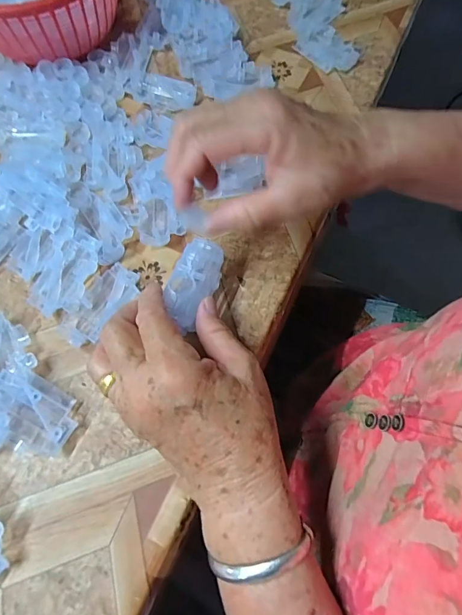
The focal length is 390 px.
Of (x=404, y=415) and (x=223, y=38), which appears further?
(x=223, y=38)

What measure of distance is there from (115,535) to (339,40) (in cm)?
48.6

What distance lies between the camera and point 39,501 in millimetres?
249

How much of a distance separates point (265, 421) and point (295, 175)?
142mm

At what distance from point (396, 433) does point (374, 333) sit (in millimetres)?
177

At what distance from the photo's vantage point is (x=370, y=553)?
8.61 inches

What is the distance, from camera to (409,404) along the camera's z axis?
26.9 centimetres

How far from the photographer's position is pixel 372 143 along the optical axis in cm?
23.7

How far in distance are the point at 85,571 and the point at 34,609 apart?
0.032 meters

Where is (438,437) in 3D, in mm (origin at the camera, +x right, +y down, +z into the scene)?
(116, 73, 232)

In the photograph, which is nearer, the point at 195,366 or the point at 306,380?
the point at 195,366

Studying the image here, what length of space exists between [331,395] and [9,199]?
12.88 inches

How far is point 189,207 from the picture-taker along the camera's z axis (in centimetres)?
23.7

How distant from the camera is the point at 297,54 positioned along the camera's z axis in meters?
0.402

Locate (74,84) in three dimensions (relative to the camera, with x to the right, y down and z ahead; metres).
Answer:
(-0.160, -0.229, 0.380)

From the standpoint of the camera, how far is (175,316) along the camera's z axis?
259mm

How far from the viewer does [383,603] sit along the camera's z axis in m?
0.202

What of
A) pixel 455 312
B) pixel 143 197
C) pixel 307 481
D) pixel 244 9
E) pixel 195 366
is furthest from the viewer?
pixel 244 9

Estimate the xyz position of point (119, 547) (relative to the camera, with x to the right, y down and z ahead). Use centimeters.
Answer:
(-6.7, 14.3, 24.1)

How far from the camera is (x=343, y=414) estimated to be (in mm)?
313

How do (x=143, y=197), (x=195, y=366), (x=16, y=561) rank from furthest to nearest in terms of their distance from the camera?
1. (x=143, y=197)
2. (x=16, y=561)
3. (x=195, y=366)

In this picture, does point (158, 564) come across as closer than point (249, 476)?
No

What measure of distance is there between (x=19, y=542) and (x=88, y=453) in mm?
61
